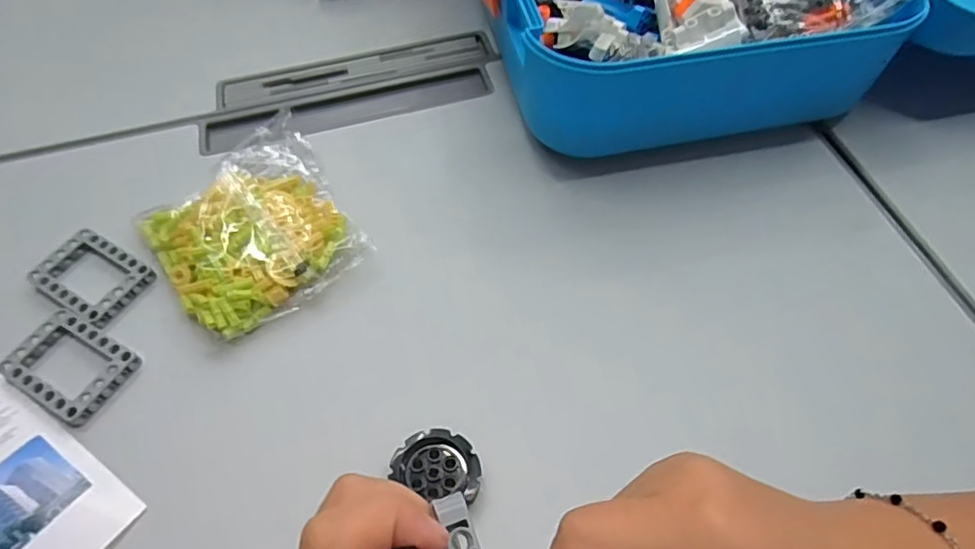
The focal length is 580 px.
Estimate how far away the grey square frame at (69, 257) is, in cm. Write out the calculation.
Endpoints: (53, 251), (128, 305)
True size ≈ 6.2 cm
Size in the image = √((128 - 53)² + (305 - 251)²) = 92 px
Distance from the camera = focal length × true size / size in the image = 580 × 6.2 / 92 = 39.1 cm
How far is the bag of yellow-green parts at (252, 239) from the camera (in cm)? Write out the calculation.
Endpoints: (172, 288), (326, 184)
True size ≈ 12.7 cm
Size in the image = √((326 - 172)² + (288 - 184)²) = 186 px
Distance from the camera = focal length × true size / size in the image = 580 × 12.7 / 186 = 39.6 cm
